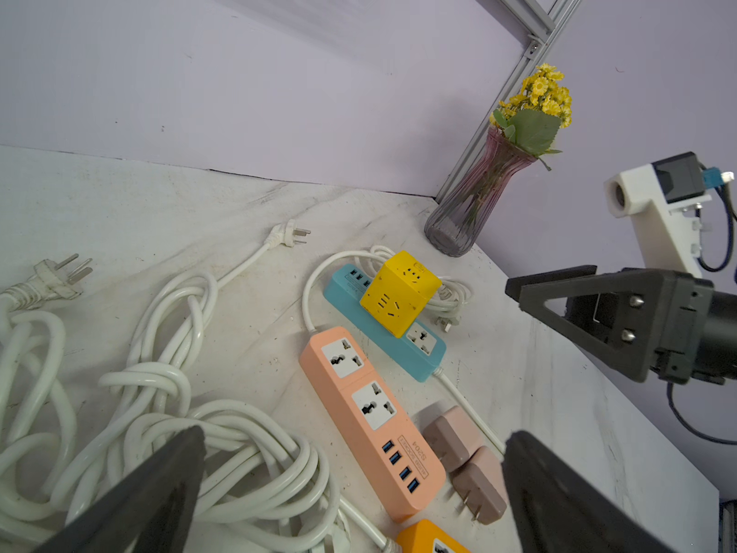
Question: If the vase tows the plug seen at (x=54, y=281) behind it, which way is the pair heading in the image, left or right?
1) left
2) right
Answer: 2) right

Question: If this image were split down the middle into two tiles, which tile would lack the plug, left or right?
1) right
2) left
Answer: 1) right

Question: Is the sign of range_to(the vase) minus range_to(the plug) negative or positive?
1) negative
2) positive
Answer: 2) positive

